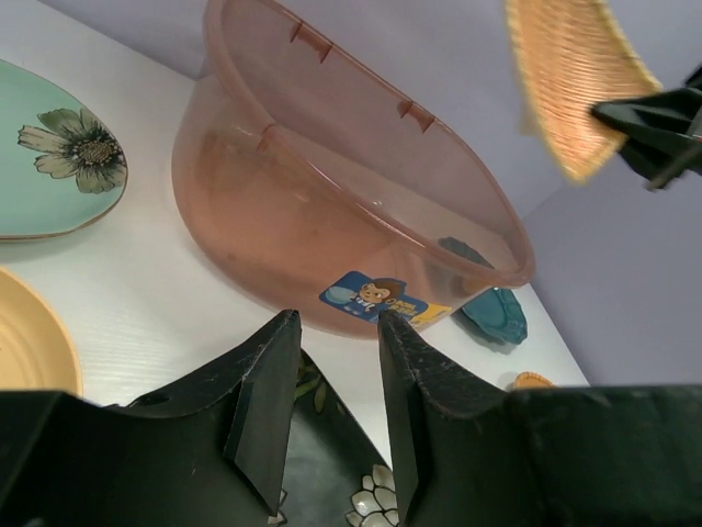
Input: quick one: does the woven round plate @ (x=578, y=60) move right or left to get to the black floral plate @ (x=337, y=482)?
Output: Left
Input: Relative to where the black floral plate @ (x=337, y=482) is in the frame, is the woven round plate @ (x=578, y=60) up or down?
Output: Up
